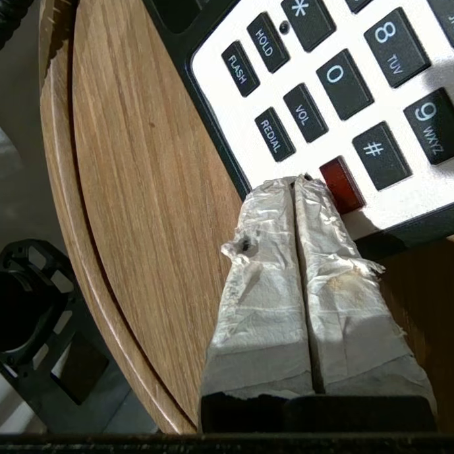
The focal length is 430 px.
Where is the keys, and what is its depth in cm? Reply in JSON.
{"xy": [391, 64], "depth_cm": 9.6}
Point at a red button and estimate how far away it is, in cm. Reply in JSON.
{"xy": [341, 182], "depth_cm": 11.4}
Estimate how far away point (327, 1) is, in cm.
10.1
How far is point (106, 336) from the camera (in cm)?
24.6
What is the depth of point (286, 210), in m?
0.10
